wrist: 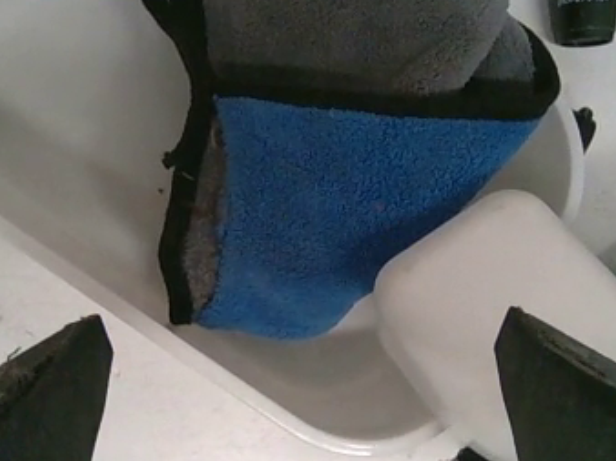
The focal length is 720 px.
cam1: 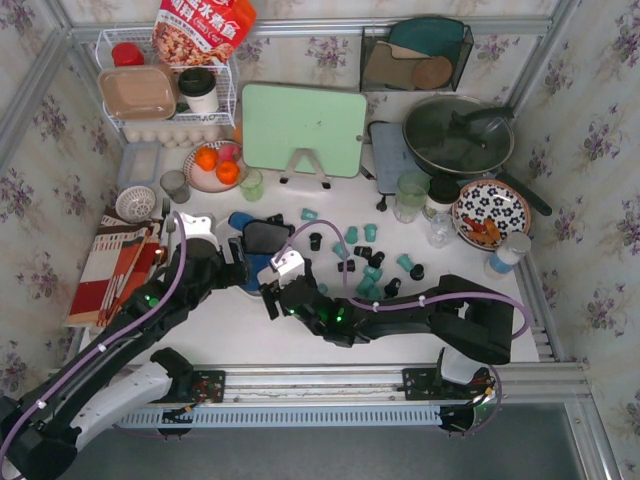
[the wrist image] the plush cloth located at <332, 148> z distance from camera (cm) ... 24
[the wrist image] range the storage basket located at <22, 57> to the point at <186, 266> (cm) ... 11
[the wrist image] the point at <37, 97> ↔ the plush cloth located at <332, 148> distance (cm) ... 13
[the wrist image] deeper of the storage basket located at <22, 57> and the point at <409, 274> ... storage basket located at <22, 57>
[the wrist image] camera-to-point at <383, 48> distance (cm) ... 26
